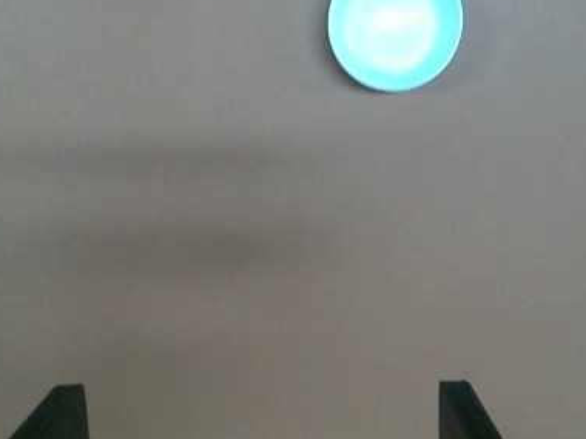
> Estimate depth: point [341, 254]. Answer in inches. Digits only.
24.4
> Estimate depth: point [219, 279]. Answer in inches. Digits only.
24.9
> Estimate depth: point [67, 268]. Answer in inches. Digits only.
25.1
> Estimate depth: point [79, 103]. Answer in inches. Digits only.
23.3
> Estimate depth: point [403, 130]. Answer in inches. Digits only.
22.9
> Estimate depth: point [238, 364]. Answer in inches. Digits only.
25.9
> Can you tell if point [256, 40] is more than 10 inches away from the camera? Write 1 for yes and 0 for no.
1
